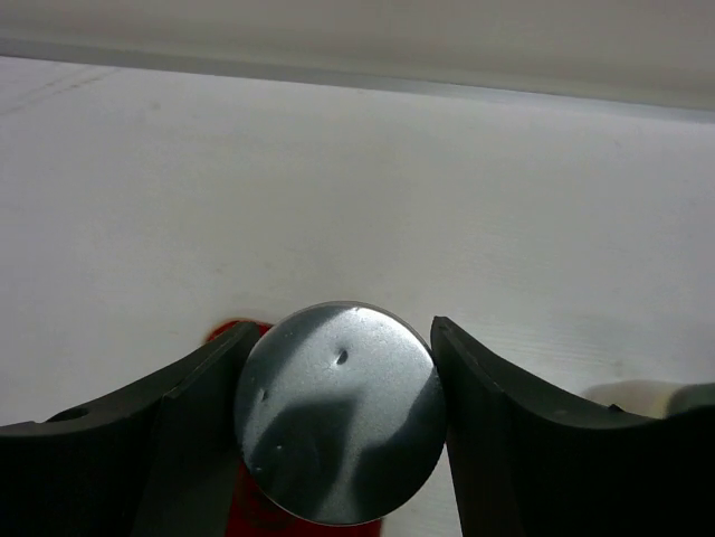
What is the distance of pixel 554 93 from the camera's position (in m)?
0.426

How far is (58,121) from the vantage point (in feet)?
1.494

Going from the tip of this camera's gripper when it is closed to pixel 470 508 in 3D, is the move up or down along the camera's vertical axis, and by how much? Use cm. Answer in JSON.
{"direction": "down", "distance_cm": 3.5}

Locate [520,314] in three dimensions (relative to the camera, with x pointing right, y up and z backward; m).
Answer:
(0.132, -0.035, -0.361)

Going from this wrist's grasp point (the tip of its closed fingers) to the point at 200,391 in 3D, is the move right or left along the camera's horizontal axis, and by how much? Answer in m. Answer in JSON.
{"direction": "left", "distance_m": 0.030}

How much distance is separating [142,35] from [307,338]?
480mm

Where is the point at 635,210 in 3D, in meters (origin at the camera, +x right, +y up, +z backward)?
(0.244, 0.054, -0.384)

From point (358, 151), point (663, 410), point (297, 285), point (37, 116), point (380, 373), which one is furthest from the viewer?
point (37, 116)

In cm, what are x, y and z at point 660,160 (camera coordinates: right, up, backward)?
(27.7, 10.3, -39.9)

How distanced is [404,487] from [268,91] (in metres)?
0.431

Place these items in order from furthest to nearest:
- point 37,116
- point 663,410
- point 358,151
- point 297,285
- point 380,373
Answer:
point 37,116 > point 358,151 > point 297,285 > point 663,410 > point 380,373

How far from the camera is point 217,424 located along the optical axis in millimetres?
107

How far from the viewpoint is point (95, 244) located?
40.6 cm

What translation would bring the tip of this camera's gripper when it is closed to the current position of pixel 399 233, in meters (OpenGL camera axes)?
(0.040, 0.054, -0.242)

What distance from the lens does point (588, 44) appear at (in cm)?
36.5

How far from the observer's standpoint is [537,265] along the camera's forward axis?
374 mm

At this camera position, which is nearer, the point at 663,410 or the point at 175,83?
the point at 663,410

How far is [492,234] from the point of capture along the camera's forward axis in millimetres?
385

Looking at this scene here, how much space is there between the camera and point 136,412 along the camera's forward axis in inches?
2.89

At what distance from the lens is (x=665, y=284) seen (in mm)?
362

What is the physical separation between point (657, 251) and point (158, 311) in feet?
1.421

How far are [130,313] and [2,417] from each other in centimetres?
12.8

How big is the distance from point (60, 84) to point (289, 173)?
28.7 centimetres

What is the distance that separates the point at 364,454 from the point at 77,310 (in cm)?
37.5

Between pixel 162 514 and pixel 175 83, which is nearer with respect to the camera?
pixel 162 514

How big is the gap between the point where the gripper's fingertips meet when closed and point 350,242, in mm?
246

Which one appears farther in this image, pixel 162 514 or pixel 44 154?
pixel 44 154
